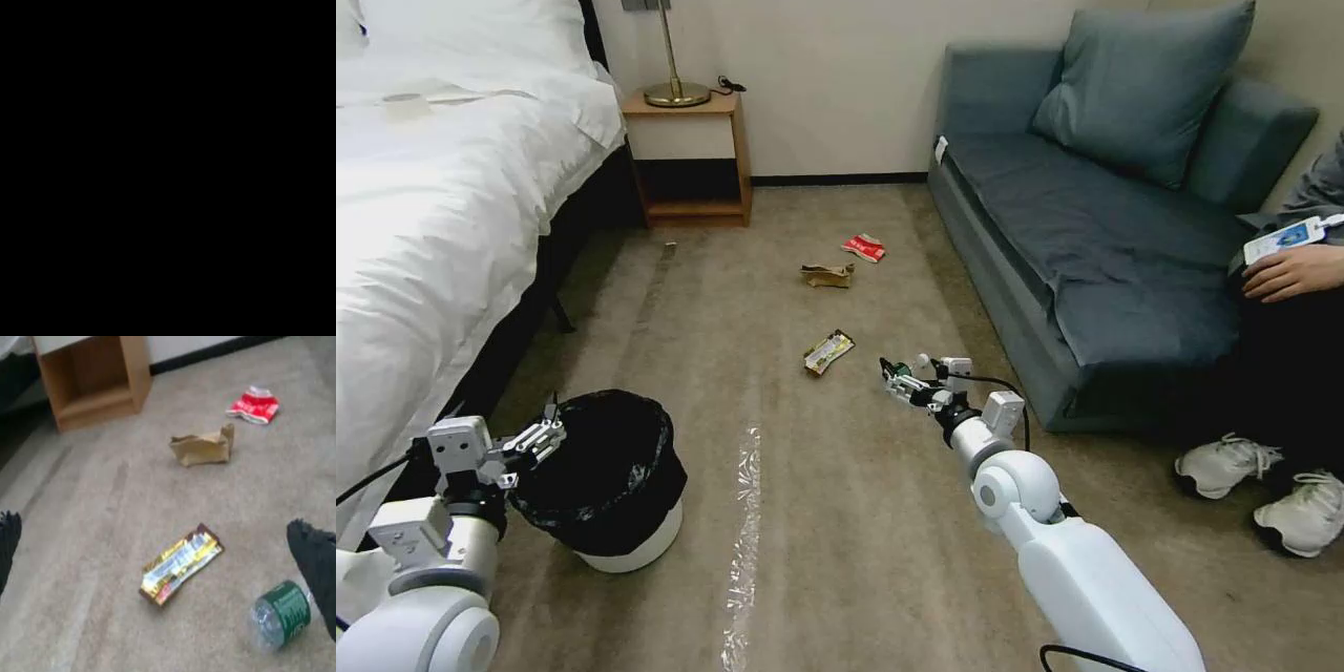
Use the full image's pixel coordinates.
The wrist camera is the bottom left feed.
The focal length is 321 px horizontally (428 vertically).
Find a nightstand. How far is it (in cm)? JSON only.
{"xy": [92, 355], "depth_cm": 162.6}
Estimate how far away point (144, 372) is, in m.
1.522
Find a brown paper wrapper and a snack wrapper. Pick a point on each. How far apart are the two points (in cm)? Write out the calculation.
Brown paper wrapper: at (202, 446), depth ≈ 91.0 cm
Snack wrapper: at (181, 564), depth ≈ 67.1 cm
Difference in the image plane ≈ 25.3 cm
Depth difference = 91.0 − 67.1 = 23.9 cm
Straight-line distance = √(difference in the image plane² + depth difference²) = √(25.3² + 23.9²) = 34.8 cm
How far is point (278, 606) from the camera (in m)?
0.470
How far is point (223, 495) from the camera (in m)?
0.810
